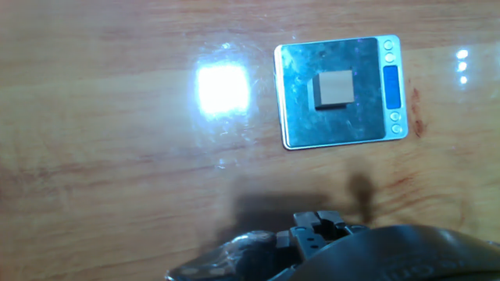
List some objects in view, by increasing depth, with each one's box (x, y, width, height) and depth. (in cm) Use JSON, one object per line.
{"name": "beige cube block", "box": [313, 70, 42, 39], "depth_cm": 32.2}
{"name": "silver digital scale", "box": [274, 35, 134, 115], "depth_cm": 32.2}

